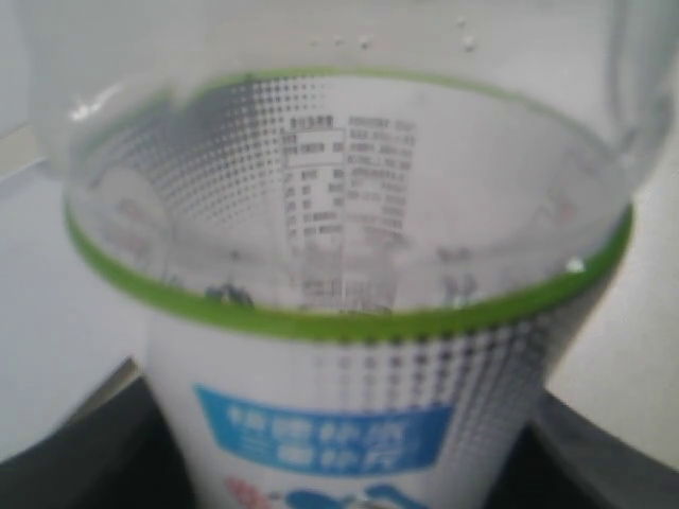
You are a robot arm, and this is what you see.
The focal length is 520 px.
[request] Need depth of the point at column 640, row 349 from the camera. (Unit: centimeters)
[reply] 21.5
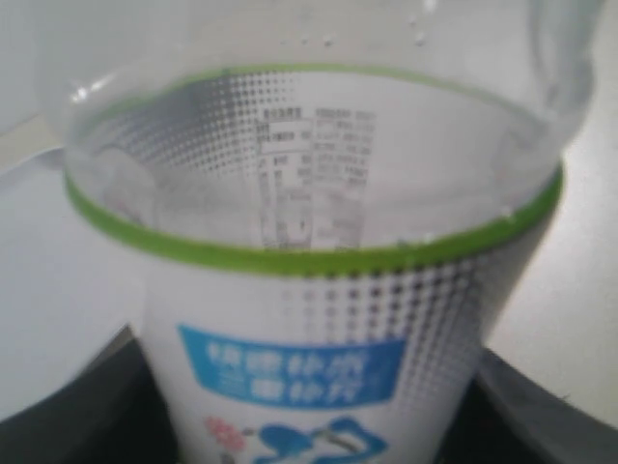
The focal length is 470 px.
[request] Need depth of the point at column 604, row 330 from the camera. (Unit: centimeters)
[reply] 20.9
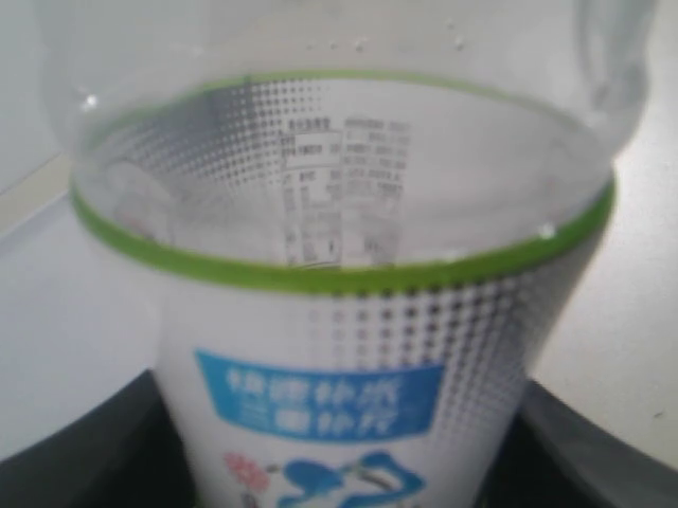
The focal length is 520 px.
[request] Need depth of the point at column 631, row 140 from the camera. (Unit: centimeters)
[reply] 32.5
